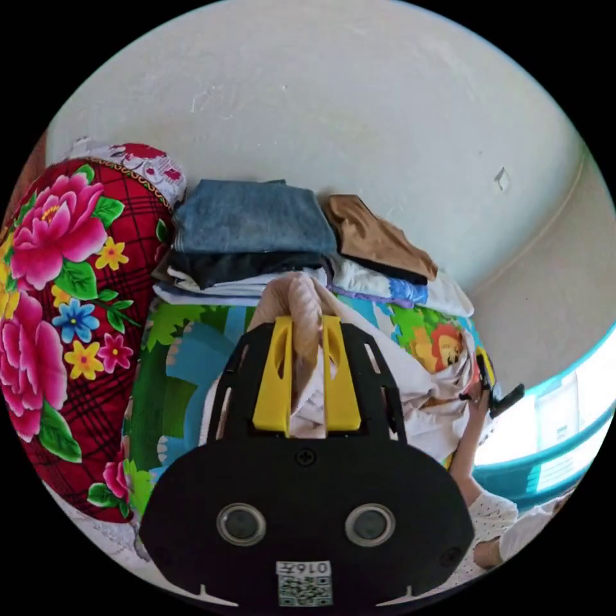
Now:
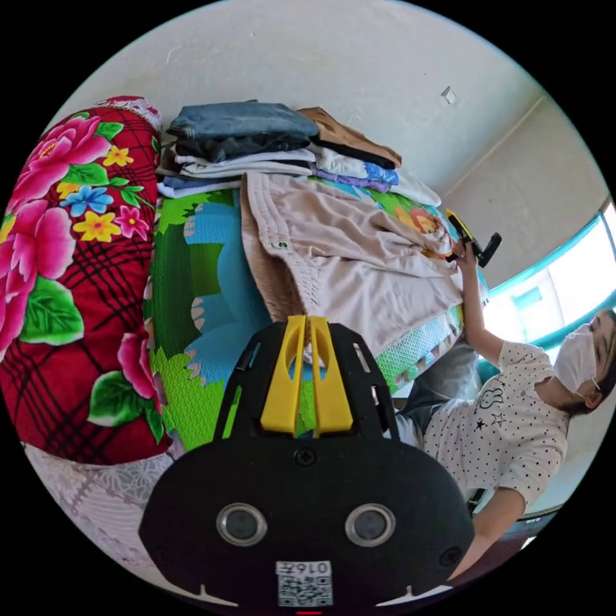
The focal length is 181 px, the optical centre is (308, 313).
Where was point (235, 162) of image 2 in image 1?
[231, 283]
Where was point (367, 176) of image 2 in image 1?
[391, 295]
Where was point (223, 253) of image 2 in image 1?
[194, 396]
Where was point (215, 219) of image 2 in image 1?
[199, 350]
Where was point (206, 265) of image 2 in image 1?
[177, 407]
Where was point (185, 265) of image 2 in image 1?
[159, 399]
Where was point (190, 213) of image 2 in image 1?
[178, 332]
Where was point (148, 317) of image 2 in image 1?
[126, 434]
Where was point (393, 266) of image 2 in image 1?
hidden
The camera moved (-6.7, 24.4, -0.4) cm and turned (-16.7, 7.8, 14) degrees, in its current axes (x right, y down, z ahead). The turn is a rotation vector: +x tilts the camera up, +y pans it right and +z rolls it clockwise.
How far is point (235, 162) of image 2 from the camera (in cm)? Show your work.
In image 1: (231, 283)
Lens distortion: too large to triangulate
Depth ≈ 31.6 cm
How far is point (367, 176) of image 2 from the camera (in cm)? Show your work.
In image 1: (391, 295)
Lens distortion: too large to triangulate
Depth ≈ 54.9 cm
